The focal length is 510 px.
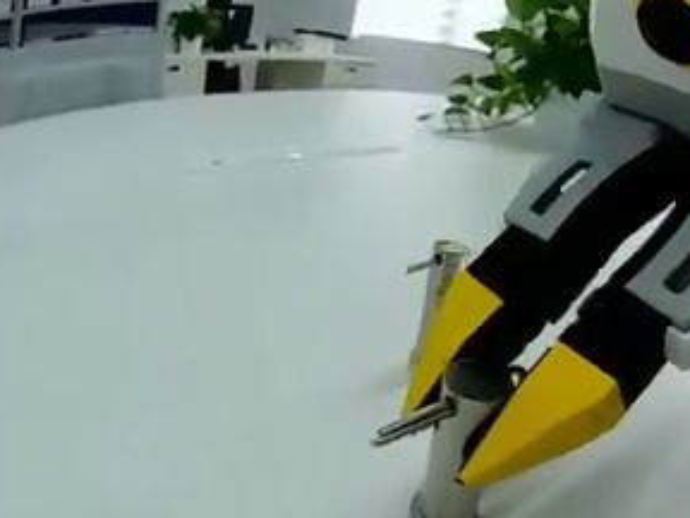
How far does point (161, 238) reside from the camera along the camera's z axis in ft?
1.18

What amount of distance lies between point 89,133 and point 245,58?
2.64m

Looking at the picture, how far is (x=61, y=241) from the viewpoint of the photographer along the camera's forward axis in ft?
1.15

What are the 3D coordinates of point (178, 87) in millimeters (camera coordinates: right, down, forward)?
(-988, -980, 2687)

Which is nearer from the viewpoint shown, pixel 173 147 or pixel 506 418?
pixel 506 418

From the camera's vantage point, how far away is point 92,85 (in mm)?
955

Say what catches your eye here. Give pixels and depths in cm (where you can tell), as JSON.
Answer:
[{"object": "thin silver cotter pin", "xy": [420, 420], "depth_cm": 12.9}, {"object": "short shiny upright metal pin", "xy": [451, 473]}]

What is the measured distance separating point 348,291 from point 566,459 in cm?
16.3

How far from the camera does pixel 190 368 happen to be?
229 mm

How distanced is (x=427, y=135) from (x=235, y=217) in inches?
18.90

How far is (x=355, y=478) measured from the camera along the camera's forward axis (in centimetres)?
17.5

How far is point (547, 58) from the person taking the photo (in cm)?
80.0

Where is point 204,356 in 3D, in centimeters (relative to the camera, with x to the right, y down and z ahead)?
(-7.0, 4.4, 23.8)

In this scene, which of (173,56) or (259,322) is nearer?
(259,322)

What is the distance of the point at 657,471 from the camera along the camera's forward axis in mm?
176

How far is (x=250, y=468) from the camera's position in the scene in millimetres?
177

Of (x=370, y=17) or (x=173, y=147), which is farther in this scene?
(x=370, y=17)

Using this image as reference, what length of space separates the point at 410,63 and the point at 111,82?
2.98 metres
